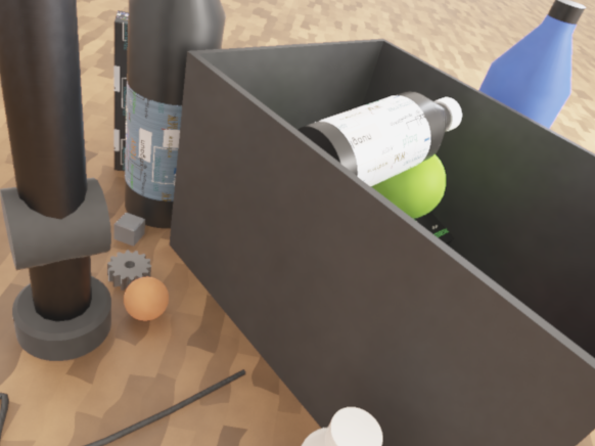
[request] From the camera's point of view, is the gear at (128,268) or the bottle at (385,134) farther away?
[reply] The gear
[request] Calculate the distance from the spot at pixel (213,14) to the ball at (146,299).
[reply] 26.0 cm
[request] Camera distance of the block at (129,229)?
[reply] 51.9 cm
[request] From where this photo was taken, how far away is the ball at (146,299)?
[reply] 43.8 cm
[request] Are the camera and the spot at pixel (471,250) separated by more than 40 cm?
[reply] Yes
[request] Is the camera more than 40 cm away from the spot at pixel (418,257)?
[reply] No
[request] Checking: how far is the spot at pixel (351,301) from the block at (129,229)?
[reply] 27.9 cm
